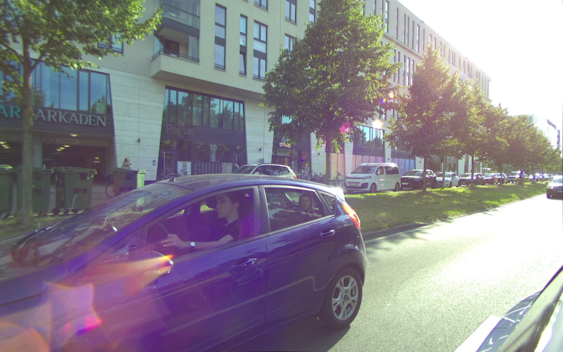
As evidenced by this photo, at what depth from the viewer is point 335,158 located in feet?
111

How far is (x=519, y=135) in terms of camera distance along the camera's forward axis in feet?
101

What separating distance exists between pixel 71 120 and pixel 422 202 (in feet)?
65.4

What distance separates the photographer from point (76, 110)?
17561mm

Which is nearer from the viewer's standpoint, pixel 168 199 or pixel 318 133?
pixel 168 199

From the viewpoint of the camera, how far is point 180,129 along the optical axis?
71.4ft

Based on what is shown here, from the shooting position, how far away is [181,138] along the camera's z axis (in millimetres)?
21863

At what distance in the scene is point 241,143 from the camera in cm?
2533

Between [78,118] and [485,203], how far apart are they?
23022 millimetres

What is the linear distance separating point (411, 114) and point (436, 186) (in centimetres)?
887

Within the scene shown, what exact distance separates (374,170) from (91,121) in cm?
1791

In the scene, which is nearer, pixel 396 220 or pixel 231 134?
pixel 396 220

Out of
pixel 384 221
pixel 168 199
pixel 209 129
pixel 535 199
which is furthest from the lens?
pixel 209 129

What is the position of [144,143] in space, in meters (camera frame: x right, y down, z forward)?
(-9.18, -1.93, 19.99)

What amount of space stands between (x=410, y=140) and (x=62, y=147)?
2812 centimetres

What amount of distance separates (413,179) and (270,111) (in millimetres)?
15349

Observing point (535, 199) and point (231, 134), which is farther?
point (231, 134)

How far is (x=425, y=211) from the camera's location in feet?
35.7

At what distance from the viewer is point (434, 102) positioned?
18.0m

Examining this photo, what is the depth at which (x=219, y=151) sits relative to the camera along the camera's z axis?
29940 mm

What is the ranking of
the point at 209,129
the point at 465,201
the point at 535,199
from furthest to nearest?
the point at 209,129 > the point at 535,199 > the point at 465,201

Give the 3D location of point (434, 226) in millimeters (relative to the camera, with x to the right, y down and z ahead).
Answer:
(4531, 1492, 8411)

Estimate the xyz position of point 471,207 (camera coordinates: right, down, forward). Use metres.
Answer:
(8.40, 1.45, 12.62)
